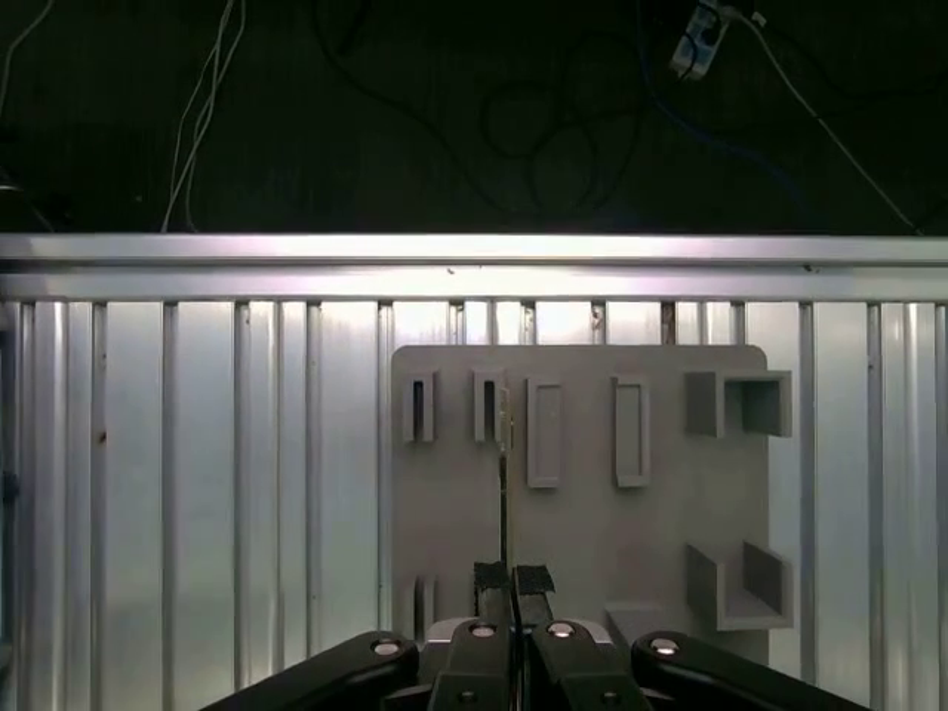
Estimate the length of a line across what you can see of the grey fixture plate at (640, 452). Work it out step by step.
Physical size ≈ 20.6 cm
Edge pixels: (393, 503), (766, 503)
Size in pixels = 766 - 393 = 373 px
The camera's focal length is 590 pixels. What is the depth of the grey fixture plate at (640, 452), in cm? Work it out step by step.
Depth = focal length × physical size / size in pixels = 590 × 20.6 / 373 = 32.6 cm
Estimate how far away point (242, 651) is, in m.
0.323
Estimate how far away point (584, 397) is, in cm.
32.1
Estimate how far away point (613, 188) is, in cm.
117.1
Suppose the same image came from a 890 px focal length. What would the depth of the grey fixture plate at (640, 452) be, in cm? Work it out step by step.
Depth = focal length × physical size / size in pixels = 890 × 20.6 / 373 = 49.2 cm
